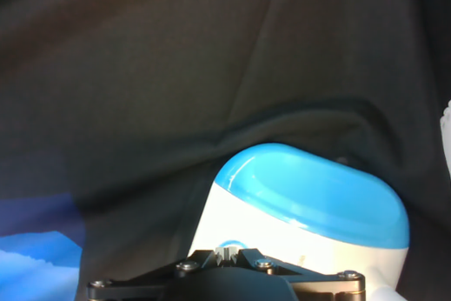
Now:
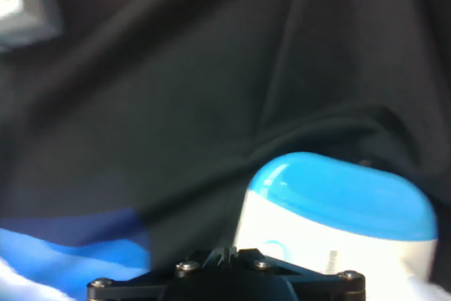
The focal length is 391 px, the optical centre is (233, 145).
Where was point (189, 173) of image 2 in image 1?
[144, 158]
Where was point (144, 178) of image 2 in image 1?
[89, 160]
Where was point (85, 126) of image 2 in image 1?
[19, 90]
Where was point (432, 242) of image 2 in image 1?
[404, 250]
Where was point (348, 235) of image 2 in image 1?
[320, 238]
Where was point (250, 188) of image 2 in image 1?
[217, 180]
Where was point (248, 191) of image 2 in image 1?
[215, 184]
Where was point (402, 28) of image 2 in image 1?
[394, 17]
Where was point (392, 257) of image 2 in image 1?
[362, 264]
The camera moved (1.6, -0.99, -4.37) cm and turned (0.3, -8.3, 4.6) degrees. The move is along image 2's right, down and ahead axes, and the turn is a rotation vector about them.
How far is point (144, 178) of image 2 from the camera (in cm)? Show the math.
Same point in image 1: (89, 160)
Lens distortion: small
Without the rotation = (89, 160) rotated by (-0.3, 8.3, -4.6) degrees = (152, 170)
Shift in x = 152 − 144 = 8 px, too small to triangulate
Depth ≈ 33.9 cm
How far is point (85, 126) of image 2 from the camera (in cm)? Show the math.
Same point in image 1: (19, 90)
Lens distortion: small
Without the rotation = (19, 90) rotated by (-0.3, 8.3, -4.6) degrees = (84, 110)
Shift in y = 110 − 126 = -16 px
Pixels from centre = 110 − 145 = -35 px
Depth = (focal length × move down − pixels from centre × move ahead) / shift = (391 × (-0.99) − (-35) × (-4.37)) / (-16) = (-387.09 − 152.95) / (-16) = -540.04 / (-16) = 33.8 cm
